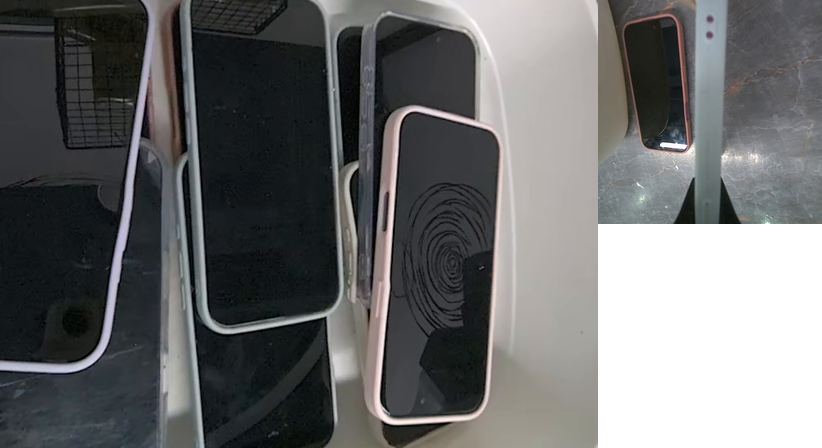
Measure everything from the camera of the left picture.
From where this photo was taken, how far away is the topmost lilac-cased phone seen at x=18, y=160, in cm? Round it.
about 21 centimetres
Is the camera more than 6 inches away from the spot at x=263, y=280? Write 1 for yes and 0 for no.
1
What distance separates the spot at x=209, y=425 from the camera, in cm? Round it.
about 26 centimetres
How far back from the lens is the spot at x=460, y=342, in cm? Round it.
about 29 centimetres
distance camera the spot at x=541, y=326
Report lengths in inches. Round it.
about 13 inches
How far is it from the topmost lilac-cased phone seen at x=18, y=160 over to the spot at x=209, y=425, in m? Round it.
about 0.13 metres
